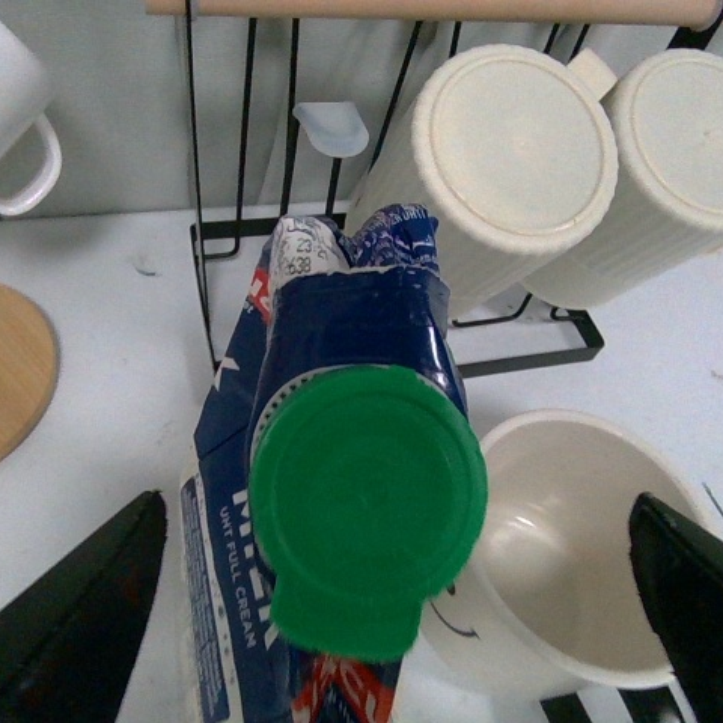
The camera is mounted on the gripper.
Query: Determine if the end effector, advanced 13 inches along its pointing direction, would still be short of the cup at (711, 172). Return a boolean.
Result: false
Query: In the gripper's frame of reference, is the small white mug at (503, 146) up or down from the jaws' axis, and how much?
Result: up 1.4 inches
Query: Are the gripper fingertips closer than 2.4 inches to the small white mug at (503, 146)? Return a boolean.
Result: false
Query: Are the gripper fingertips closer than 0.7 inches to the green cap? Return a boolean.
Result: false
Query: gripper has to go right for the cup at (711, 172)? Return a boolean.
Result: true
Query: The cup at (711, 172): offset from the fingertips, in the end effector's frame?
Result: right 5.1 inches, then up 0.9 inches, then forward 5.7 inches
